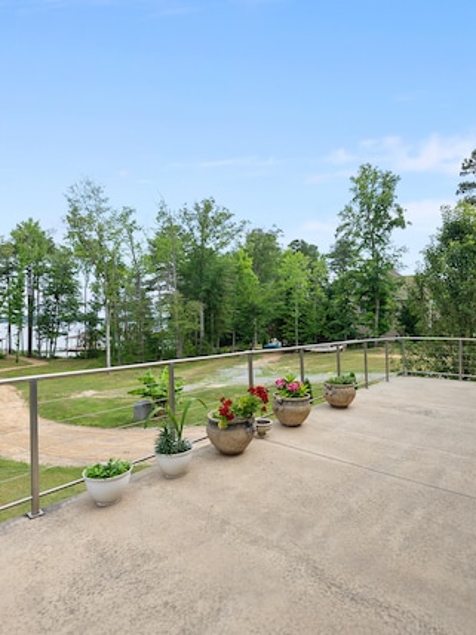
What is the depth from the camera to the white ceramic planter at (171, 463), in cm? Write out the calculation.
Edge pixels: (154, 455), (193, 455)
Physical span across the line of sight ≈ 30.3 cm
Apparent span = 193 - 154 = 39 px
Focal length ≈ 360 px
Distance from the camera = focal length × physical span / apparent span = 360 × 30.3 / 39 = 279.7 cm
